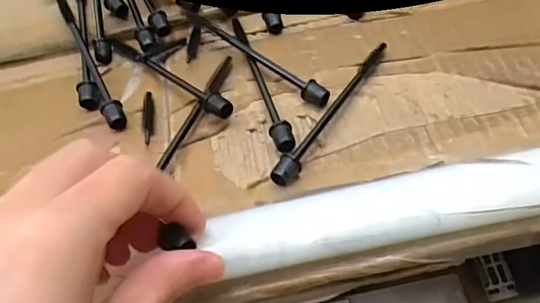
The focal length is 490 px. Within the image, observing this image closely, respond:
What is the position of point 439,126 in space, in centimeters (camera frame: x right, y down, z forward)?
(7.9, -1.2, 22.9)

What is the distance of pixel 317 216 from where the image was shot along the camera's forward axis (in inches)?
7.56

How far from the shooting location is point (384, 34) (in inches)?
10.55

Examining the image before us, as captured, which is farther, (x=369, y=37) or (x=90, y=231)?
(x=369, y=37)

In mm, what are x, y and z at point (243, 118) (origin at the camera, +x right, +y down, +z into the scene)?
(-13, -16, 245)

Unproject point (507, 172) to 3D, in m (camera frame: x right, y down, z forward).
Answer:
(0.094, 0.008, 0.196)

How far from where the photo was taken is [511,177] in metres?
0.194

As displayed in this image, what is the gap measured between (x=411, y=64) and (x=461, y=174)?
0.078 m

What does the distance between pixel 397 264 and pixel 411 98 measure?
0.287ft

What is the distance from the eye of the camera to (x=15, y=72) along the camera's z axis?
28.7cm

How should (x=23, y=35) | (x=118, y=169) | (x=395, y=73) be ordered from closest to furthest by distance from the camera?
1. (x=118, y=169)
2. (x=395, y=73)
3. (x=23, y=35)

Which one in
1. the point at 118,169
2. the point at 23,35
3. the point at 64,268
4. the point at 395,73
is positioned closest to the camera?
the point at 64,268

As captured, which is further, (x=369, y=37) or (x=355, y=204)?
(x=369, y=37)

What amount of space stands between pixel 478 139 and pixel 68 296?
0.178m

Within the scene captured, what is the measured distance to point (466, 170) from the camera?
19.9cm

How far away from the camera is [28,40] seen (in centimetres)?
28.9

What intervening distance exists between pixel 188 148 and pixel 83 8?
11.8 cm

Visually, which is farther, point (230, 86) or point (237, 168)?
point (230, 86)

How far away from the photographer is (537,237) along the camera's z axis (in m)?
0.200

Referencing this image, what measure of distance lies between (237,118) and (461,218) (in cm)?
11.4

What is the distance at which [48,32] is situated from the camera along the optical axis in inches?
11.43

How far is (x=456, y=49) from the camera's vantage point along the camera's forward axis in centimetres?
25.8

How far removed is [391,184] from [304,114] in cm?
6.3
